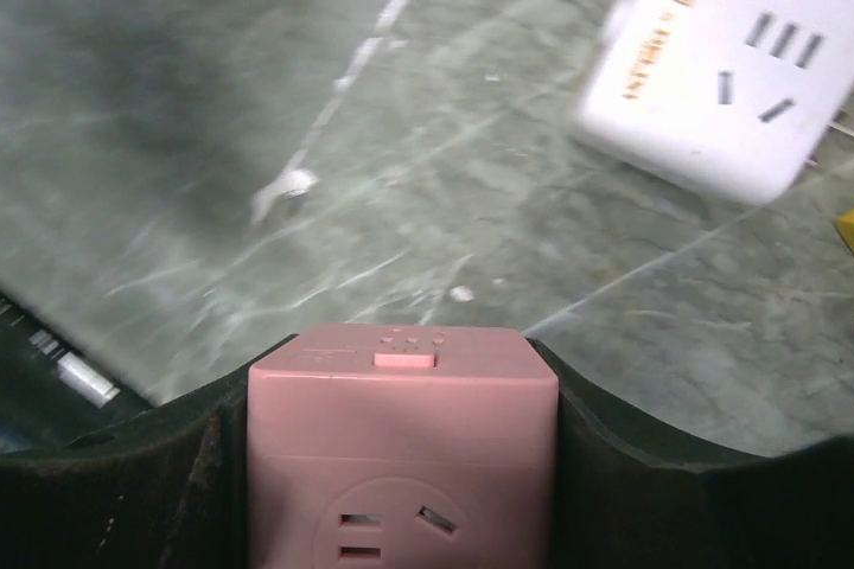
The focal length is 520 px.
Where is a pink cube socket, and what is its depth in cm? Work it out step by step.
Location: (403, 411)
Edges: (248, 446), (554, 446)
Size in the image = 554 - 248 = 306 px
Physical size ~ 5.8 cm
Distance from the camera = focal length * physical size / size in the image = 520 * 5.8 / 306 = 9.9 cm
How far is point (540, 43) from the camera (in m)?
0.181
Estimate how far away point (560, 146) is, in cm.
18.8
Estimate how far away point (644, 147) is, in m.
0.133
